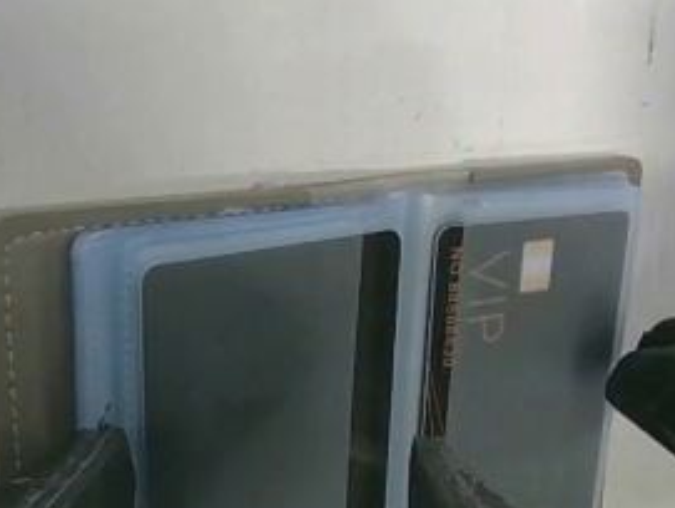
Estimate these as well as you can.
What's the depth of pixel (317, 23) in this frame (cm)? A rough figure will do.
17 cm.
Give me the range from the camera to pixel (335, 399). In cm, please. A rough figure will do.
18 cm.
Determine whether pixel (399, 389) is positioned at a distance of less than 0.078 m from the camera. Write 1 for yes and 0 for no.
0
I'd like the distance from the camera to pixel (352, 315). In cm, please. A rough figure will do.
18 cm.
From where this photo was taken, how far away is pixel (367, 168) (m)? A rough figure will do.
0.18 m.
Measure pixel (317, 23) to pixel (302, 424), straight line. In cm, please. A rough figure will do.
7 cm.
